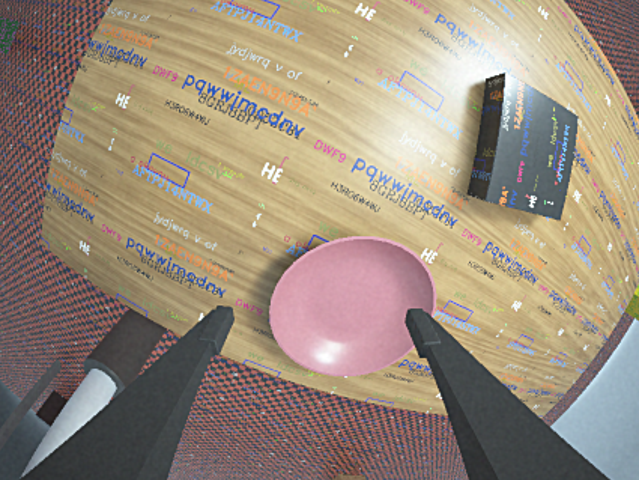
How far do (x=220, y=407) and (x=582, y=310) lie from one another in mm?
2030

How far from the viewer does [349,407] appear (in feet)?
5.465

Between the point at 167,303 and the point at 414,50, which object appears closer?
the point at 414,50

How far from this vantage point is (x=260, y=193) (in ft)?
0.849

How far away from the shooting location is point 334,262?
0.912ft

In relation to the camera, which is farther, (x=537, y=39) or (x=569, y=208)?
(x=569, y=208)

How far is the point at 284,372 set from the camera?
0.334 m

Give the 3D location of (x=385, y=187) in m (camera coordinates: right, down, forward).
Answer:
(0.065, -0.051, 0.263)

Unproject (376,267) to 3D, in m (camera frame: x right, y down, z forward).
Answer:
(0.059, 0.028, 0.285)

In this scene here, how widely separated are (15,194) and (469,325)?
241.7cm

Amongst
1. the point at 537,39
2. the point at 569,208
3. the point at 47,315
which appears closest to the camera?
the point at 537,39

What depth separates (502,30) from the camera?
206 mm

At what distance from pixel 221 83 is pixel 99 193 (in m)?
0.187

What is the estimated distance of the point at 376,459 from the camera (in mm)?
1997

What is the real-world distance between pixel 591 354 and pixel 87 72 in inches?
42.89

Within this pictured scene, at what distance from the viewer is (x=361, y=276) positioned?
28.8 cm

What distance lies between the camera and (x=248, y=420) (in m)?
1.685
